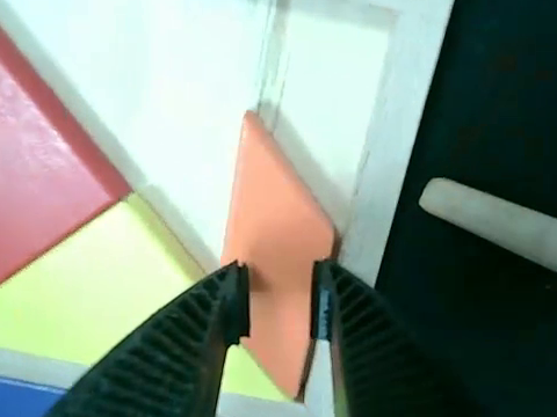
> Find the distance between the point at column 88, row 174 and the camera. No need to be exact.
about 0.13 m
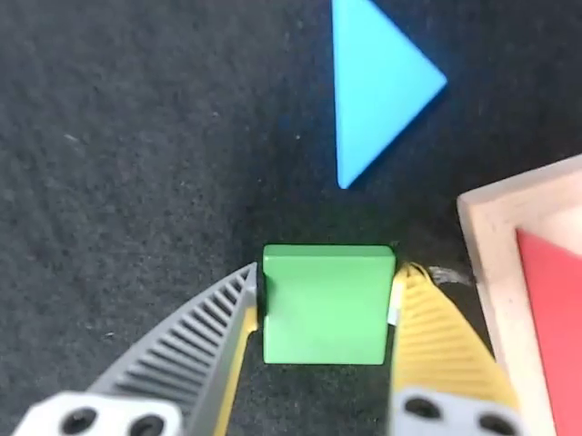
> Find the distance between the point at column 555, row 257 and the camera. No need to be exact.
about 0.11 m
